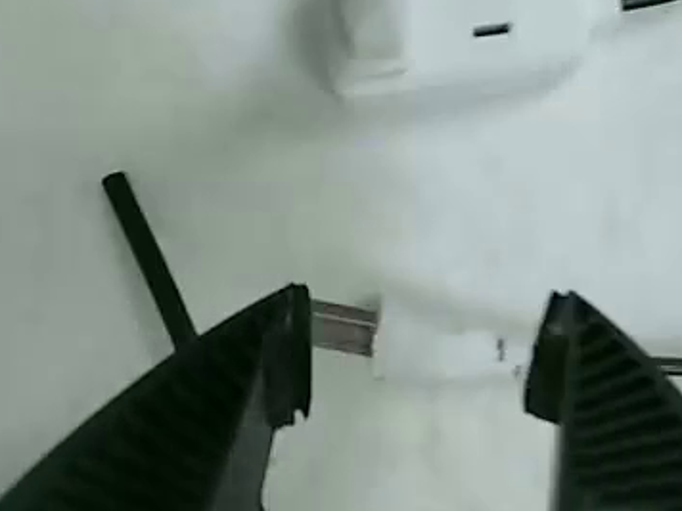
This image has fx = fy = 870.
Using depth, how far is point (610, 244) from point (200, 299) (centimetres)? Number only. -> 8.7
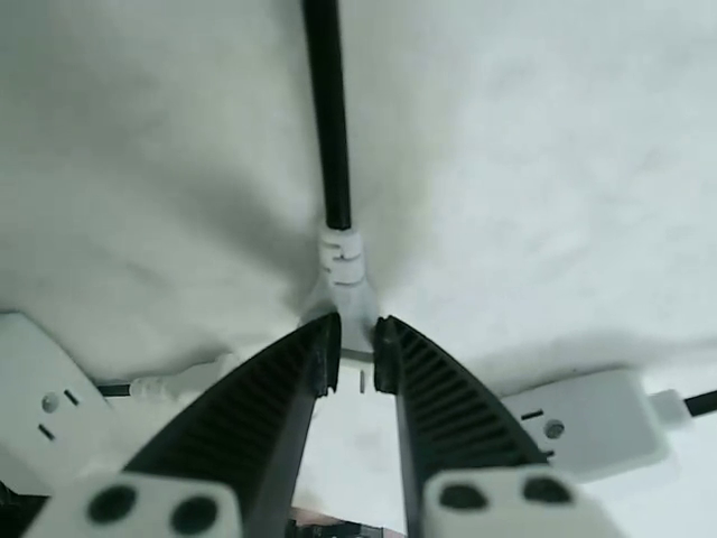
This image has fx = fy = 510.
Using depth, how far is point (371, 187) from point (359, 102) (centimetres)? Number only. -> 1.7
